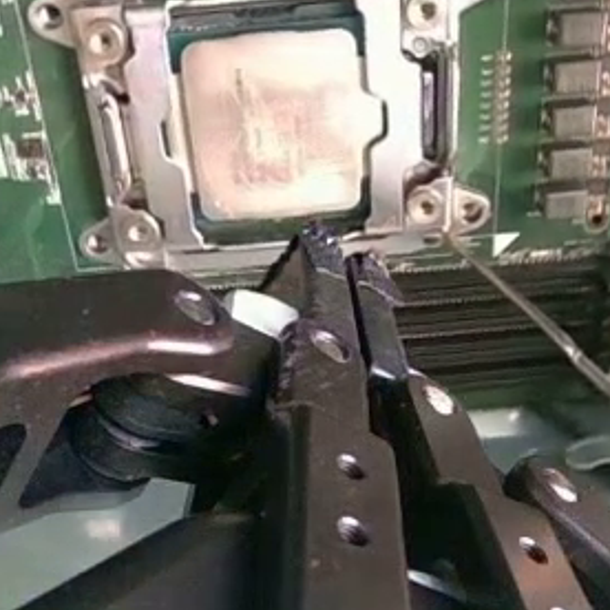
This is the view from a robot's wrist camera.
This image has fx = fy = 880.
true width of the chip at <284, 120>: 44 mm
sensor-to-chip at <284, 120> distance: 197 mm
